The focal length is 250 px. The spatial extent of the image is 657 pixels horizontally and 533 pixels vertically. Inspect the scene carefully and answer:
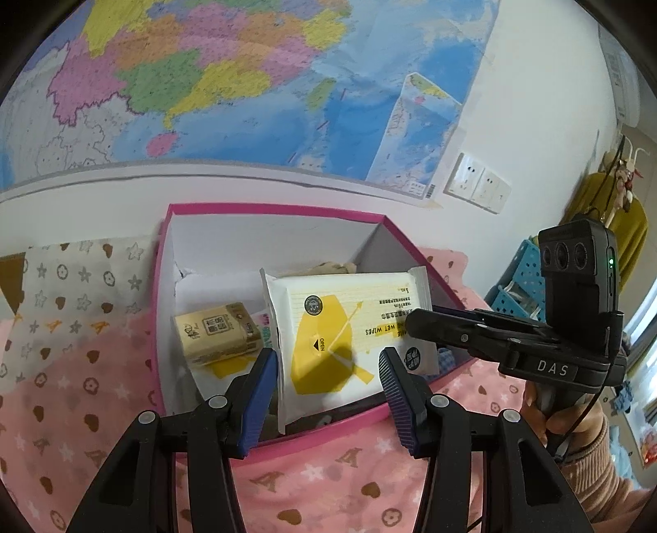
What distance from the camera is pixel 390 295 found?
6.30 inches

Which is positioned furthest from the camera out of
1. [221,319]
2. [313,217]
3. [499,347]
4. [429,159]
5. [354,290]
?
[429,159]

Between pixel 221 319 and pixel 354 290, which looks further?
pixel 221 319

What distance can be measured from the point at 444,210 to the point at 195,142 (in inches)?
17.36

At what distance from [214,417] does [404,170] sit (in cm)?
39.5

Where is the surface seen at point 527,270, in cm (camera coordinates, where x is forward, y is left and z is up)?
(71.7, -72.7, 6.4)

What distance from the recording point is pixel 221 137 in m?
0.226

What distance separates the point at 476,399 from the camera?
295mm

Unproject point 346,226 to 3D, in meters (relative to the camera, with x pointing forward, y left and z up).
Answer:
(0.345, -0.024, 0.087)

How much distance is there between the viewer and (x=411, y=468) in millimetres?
203

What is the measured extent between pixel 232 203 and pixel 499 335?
0.272 metres

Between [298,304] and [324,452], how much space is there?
161 millimetres

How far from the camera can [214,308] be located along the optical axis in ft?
0.759

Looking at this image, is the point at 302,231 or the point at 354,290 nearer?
the point at 354,290

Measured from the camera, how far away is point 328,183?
32.4 centimetres

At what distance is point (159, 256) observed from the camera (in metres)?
0.176

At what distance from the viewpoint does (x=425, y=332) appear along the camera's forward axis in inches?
5.72
